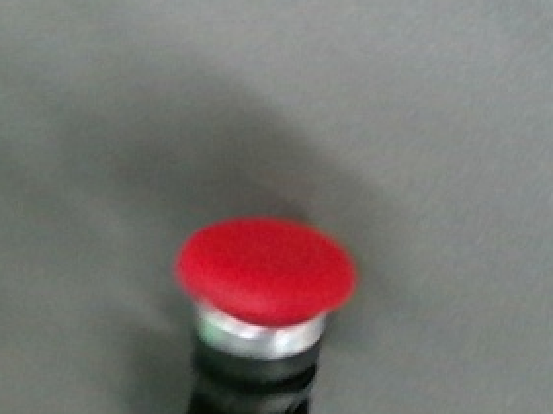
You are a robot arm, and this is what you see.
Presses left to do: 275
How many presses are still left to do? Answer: 275 presses
Measure the straight-line distance from the surface at x=426, y=252 to the upright red button at x=262, y=301. Answer: 4.6 cm.
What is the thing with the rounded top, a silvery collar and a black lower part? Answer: A mushroom-style push button
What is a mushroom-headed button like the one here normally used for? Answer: It is normally pressed to stop a machine quickly in an emergency.
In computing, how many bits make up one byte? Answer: Eight bits
Estimate depth: the upright red button at x=262, y=301. Answer: 15.7 cm.
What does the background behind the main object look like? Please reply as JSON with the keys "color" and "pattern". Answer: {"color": "grey", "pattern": "plain"}
How far away does the surface at x=409, y=100 sit from the point where this was shot? Answer: 16.7 cm.
